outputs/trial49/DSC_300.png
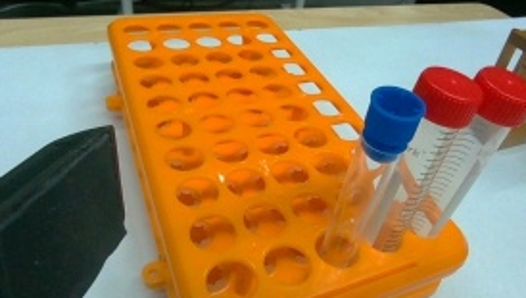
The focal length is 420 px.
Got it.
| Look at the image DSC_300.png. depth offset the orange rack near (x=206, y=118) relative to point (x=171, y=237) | 0.06 m |
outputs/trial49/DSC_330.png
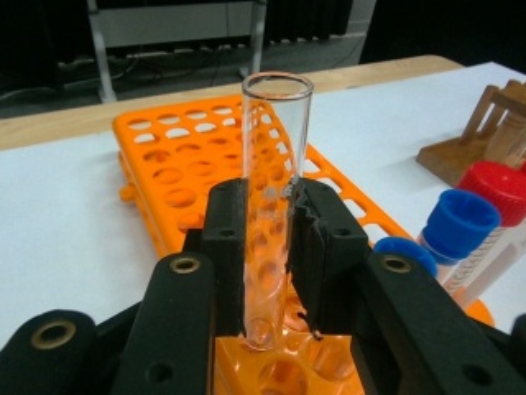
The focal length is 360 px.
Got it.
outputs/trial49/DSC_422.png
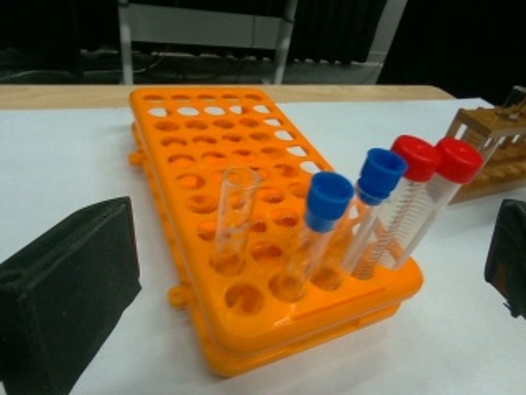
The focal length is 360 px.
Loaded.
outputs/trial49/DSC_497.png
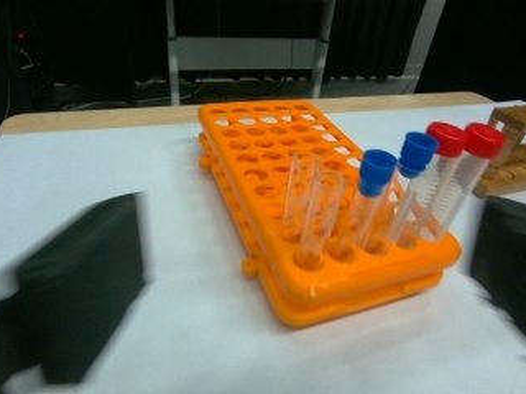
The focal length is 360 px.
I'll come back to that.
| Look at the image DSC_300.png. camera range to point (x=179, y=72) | 0.25 m |
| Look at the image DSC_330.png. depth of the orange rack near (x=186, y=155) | 0.24 m |
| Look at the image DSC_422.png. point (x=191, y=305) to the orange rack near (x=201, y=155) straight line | 0.10 m |
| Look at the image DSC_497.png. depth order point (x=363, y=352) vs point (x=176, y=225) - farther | Point (x=176, y=225) |
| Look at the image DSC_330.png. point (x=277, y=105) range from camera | 0.07 m |
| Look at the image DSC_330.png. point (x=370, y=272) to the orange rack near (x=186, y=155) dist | 0.19 m |
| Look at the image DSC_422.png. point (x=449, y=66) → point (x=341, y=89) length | 0.88 m |
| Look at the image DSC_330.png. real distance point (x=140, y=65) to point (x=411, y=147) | 1.91 m |
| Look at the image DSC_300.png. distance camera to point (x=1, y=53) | 0.33 m |
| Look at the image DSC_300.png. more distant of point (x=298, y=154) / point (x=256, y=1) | Point (x=256, y=1) |
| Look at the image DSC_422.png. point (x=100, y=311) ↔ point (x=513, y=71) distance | 1.28 m |
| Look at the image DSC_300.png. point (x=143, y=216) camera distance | 0.23 m |
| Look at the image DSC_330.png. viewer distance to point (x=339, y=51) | 2.44 m |
